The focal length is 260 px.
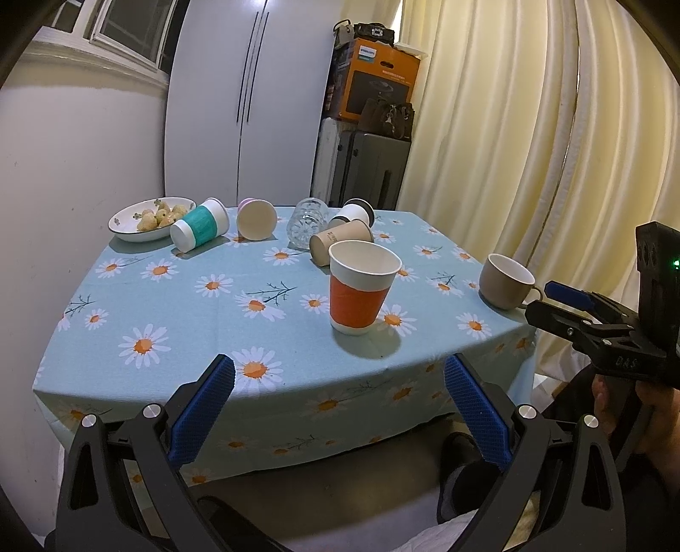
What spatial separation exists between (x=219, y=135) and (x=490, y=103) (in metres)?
1.500

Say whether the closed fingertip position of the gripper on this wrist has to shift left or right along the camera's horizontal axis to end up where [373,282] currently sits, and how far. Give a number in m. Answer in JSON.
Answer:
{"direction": "right", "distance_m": 0.032}

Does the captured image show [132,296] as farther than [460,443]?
No

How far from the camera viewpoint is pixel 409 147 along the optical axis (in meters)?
1.258

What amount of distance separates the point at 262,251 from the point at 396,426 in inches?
14.94

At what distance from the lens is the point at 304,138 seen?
1.511 metres

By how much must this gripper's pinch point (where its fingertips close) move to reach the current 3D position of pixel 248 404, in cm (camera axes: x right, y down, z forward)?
(-8.5, 7.6, 8.4)

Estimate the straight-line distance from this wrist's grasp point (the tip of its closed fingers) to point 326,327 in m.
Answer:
0.179

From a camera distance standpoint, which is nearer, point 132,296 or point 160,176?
point 132,296

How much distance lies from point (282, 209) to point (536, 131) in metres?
0.934

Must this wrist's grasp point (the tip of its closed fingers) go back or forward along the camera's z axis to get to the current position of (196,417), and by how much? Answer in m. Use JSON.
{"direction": "back", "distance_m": 0.060}

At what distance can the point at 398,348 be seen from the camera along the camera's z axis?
11.62 inches

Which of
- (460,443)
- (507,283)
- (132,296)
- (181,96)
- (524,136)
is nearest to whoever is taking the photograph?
(132,296)

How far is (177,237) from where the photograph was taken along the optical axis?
368 mm

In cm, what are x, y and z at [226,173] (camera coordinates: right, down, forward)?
(-73.4, -70.8, 145.8)

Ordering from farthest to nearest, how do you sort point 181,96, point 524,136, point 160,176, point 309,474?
point 160,176, point 181,96, point 524,136, point 309,474

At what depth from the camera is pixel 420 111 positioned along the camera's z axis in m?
1.157

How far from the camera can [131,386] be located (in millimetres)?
178

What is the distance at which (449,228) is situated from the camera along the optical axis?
1273 millimetres

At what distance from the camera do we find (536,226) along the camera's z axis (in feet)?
2.539

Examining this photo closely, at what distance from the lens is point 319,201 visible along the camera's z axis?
48.0cm

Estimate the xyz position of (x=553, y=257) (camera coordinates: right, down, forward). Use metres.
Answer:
(0.765, -0.097, 0.717)

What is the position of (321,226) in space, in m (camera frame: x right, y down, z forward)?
(-0.034, -0.101, 0.447)

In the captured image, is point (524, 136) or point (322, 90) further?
point (322, 90)

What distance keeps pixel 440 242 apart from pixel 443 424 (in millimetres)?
514

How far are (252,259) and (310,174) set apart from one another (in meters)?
1.451

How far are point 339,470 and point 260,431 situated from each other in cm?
38.6
